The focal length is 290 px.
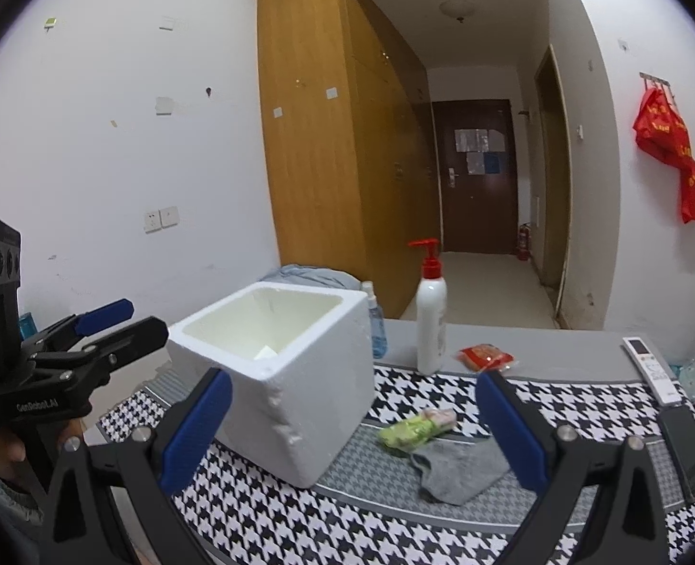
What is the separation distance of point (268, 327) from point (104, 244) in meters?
0.958

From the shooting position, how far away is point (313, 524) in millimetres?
209

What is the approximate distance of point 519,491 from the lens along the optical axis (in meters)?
0.200

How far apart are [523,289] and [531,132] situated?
5.988 feet

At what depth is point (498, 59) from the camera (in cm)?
243.8

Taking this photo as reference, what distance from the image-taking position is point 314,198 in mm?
1569

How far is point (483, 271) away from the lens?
2951 millimetres

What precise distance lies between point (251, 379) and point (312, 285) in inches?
52.72

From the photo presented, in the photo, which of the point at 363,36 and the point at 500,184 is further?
the point at 500,184

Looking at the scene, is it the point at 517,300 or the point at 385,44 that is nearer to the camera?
the point at 385,44

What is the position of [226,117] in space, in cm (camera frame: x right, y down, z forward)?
(-65.4, -88.8, 129.3)

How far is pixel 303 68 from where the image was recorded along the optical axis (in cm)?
130.3

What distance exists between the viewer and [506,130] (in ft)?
9.545

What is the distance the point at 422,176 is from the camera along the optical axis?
2758mm

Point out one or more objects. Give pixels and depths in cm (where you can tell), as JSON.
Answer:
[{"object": "dark phone", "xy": [691, 454]}, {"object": "houndstooth tablecloth", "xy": [448, 549]}, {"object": "grey sock", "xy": [458, 470], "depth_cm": 24.0}, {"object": "green soft packet", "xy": [417, 432], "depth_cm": 27.9}, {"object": "foam box", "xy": [281, 368], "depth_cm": 20.9}]

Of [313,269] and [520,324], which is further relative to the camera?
[520,324]

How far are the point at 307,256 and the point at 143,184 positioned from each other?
1022mm

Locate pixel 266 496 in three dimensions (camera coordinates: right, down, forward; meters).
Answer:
(-0.088, 0.228, 0.243)
